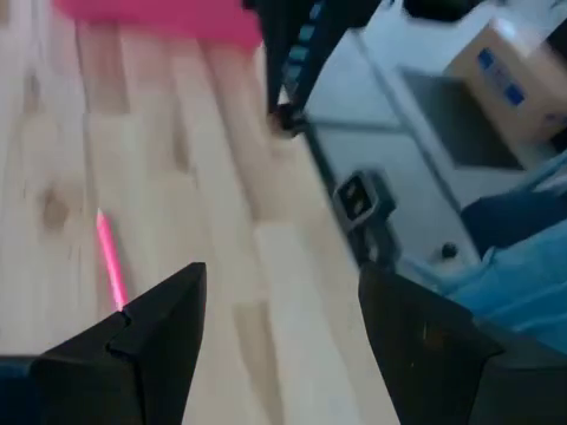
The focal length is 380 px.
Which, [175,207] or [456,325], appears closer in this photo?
[456,325]

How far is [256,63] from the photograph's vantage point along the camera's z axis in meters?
0.479

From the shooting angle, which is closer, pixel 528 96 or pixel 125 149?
pixel 125 149

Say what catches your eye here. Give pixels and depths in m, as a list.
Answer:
- pink stick [111, 266]: 0.266 m

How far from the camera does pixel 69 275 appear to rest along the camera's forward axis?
25.1cm

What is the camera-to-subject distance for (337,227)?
386mm

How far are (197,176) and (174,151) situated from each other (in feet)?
0.108

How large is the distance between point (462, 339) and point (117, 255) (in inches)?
10.14

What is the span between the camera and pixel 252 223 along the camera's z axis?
343 millimetres

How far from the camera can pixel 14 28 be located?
344 mm

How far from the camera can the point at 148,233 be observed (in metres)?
0.294

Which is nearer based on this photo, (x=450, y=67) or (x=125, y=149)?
(x=125, y=149)

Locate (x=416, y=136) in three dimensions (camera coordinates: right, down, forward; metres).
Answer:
(0.819, -0.473, 2.441)

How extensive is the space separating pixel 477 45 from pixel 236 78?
3.136 m

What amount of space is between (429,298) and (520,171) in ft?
10.187

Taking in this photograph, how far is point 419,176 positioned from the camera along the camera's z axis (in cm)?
223.6

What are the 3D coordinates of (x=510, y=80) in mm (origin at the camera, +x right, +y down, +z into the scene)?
(1586, -923, 2790)

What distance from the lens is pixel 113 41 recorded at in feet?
1.284
